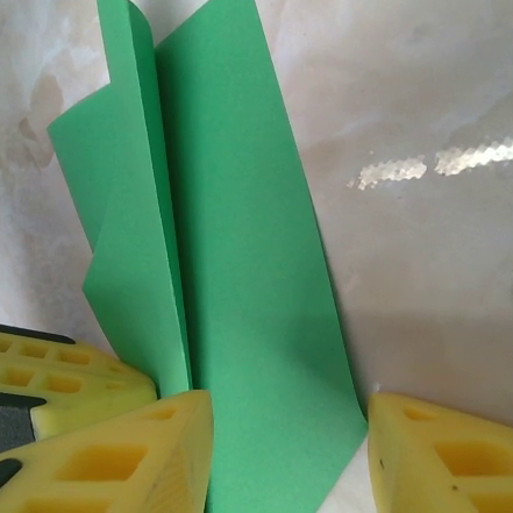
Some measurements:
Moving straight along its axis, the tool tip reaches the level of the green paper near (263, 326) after 1.8 cm.
